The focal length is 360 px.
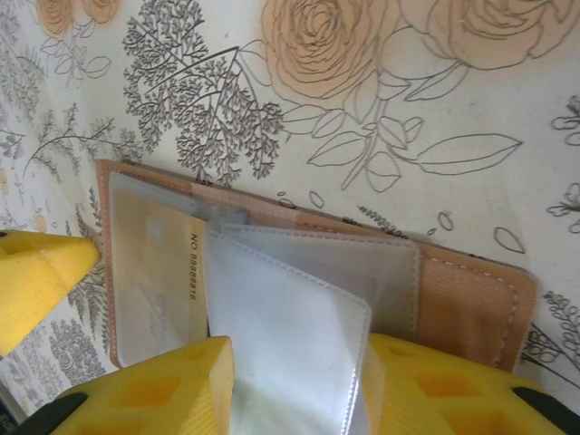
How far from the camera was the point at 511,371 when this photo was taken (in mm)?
78

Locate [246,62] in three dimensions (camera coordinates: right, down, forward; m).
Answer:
(-0.014, -0.047, 0.106)

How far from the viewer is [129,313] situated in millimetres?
158

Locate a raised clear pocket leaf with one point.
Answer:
(290, 335)

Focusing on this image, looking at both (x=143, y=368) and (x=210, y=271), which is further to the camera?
(x=210, y=271)

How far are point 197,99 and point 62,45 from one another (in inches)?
3.82

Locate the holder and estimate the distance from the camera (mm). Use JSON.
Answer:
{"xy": [471, 299], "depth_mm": 80}

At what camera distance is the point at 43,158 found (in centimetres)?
19.8

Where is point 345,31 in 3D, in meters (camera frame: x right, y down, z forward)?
(0.013, -0.046, 0.087)

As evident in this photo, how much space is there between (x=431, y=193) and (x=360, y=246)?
0.070 ft

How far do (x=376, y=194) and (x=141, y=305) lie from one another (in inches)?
4.42

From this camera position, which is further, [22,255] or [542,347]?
[22,255]

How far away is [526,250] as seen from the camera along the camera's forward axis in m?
0.073

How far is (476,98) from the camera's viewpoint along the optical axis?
0.242ft

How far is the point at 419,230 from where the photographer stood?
3.36 inches

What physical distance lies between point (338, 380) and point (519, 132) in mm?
72

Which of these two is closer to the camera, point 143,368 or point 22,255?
point 143,368

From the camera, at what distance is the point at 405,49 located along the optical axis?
0.263ft

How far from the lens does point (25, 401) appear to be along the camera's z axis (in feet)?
0.978
